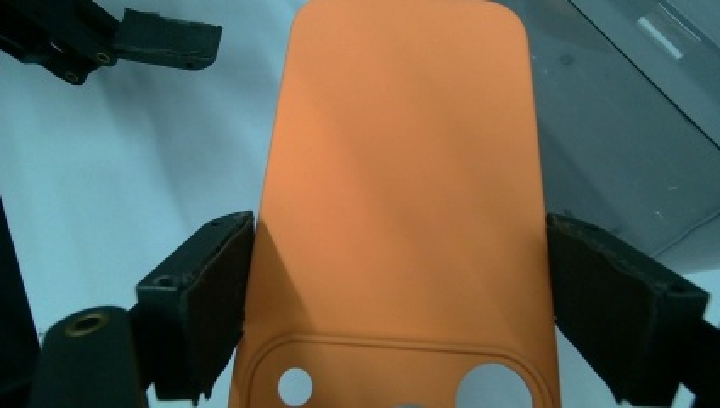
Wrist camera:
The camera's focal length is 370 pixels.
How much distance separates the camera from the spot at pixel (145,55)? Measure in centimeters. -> 15.3 centimetres.
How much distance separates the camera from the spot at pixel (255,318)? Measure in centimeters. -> 7.9 centimetres.
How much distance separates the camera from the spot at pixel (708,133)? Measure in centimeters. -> 19.9 centimetres.
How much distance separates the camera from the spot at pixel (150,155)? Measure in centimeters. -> 20.5 centimetres.
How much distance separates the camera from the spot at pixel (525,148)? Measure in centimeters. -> 8.8 centimetres.
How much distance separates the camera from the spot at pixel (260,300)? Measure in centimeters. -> 8.0 centimetres.
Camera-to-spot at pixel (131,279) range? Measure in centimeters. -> 18.2 centimetres.
